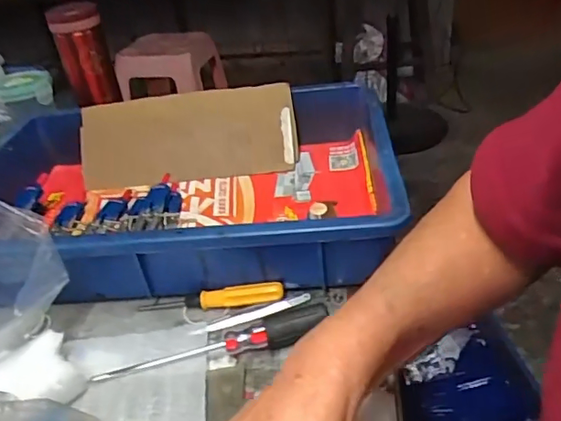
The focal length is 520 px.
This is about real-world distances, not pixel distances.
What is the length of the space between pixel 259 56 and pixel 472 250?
2.680 meters

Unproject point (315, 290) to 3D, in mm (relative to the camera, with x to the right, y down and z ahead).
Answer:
(29, 67, 438)

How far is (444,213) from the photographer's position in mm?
319

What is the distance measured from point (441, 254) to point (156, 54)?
1.673 meters

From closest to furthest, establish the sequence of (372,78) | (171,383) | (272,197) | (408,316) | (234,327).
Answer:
(408,316) < (171,383) < (234,327) < (272,197) < (372,78)

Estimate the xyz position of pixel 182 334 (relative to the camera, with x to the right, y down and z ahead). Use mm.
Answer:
(-77, 98, 412)

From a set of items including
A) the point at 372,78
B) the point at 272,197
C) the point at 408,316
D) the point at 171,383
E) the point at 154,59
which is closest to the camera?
the point at 408,316

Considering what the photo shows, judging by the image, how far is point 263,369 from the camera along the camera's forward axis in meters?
0.378

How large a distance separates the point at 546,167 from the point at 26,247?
37.0cm

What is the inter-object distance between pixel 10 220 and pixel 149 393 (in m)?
0.171

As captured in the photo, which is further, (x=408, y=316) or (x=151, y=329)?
(x=151, y=329)

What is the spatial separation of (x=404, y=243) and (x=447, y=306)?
1.78 inches

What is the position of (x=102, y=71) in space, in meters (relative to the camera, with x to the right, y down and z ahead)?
(-0.228, -0.178, 0.671)

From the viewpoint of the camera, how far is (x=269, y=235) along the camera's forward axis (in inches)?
15.34

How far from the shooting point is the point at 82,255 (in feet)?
1.346

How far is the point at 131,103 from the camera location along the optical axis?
0.600m

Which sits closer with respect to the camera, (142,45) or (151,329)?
(151,329)

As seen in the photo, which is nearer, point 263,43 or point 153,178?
point 153,178

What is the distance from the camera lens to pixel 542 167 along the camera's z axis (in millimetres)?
237

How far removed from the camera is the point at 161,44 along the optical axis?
1.821 meters

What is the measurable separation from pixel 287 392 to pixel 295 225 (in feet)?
0.545

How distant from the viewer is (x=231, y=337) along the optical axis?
38.4 cm

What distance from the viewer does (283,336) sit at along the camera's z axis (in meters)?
0.383
